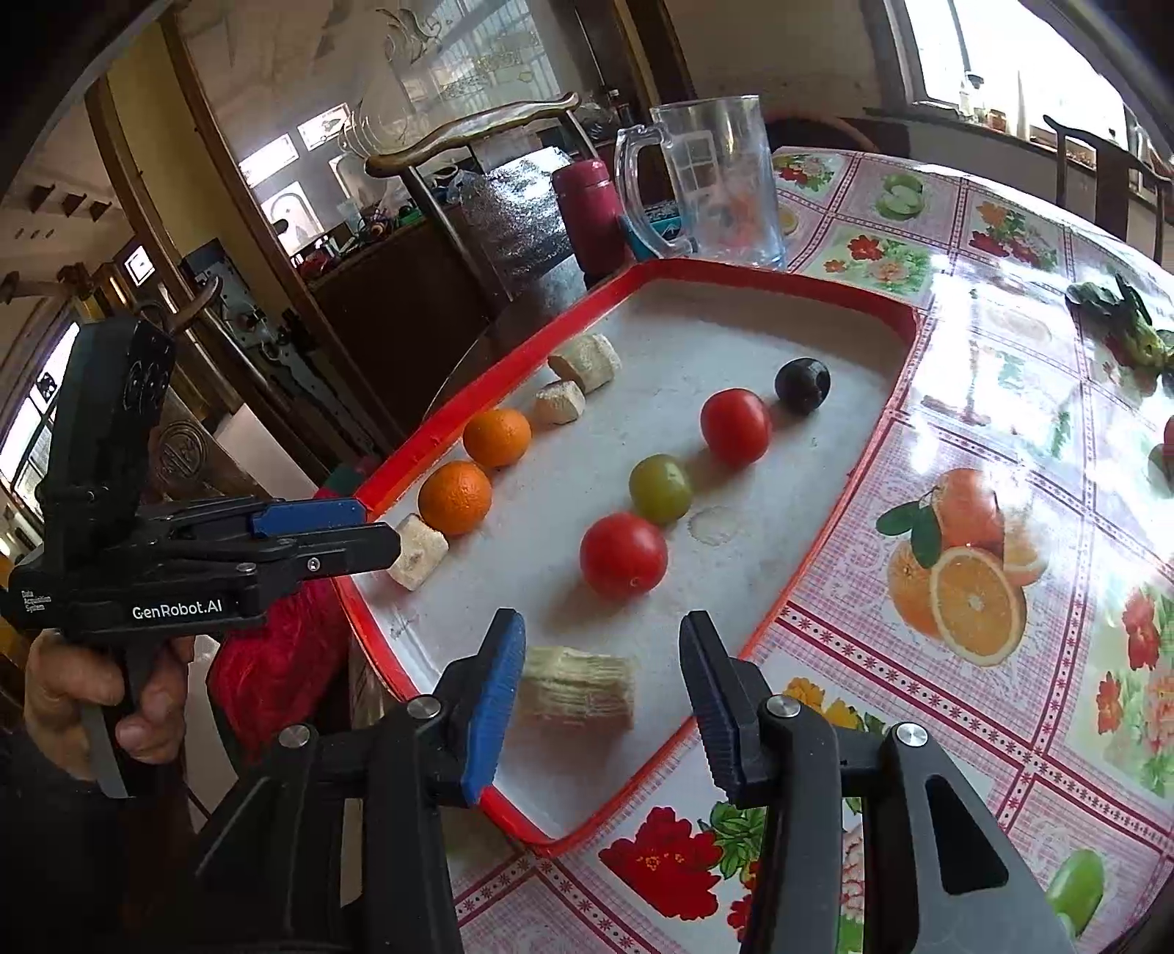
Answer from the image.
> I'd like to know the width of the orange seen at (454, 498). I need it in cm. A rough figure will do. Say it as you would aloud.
Four centimetres.
